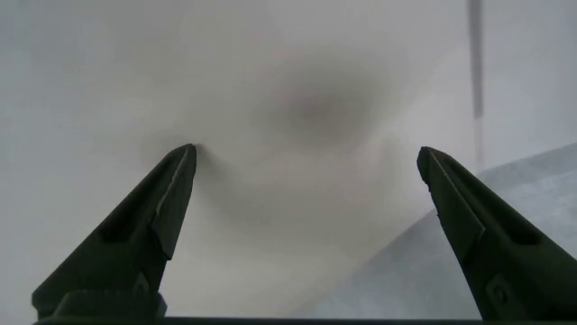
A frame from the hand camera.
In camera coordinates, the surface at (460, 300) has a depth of 470 mm.
